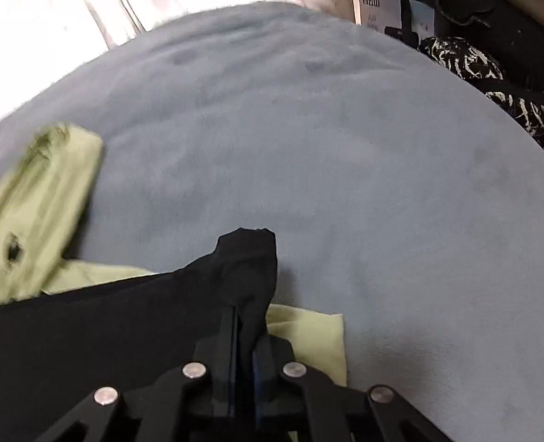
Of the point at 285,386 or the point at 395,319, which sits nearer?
the point at 285,386

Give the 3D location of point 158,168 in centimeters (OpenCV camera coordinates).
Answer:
(-10.5, -5.1, 25.0)

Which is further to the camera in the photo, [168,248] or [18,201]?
[18,201]

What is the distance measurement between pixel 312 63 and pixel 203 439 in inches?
16.11

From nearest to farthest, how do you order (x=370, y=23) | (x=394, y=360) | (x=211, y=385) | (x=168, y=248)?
(x=211, y=385) < (x=394, y=360) < (x=168, y=248) < (x=370, y=23)

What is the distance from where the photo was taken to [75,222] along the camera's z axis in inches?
8.60

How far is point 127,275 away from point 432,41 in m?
0.818

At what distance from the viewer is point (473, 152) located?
0.206 meters

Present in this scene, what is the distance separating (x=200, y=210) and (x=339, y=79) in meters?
0.236

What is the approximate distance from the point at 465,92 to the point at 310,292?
0.324 meters

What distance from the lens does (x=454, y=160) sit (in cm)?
20.3

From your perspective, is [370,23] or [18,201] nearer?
[18,201]

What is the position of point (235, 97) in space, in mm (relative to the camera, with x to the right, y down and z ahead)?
(-40, -146, 313)

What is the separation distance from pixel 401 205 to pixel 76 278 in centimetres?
24.6

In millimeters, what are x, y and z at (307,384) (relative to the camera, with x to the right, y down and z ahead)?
(11, 45, 70)

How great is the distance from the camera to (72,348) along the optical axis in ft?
0.451

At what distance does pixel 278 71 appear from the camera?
0.343m

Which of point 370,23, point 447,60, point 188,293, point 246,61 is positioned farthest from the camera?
point 370,23

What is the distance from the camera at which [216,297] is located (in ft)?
0.475

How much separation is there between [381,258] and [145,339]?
0.480 ft

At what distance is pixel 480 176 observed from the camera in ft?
0.618

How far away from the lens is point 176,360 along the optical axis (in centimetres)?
13.1

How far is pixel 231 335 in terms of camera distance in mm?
92
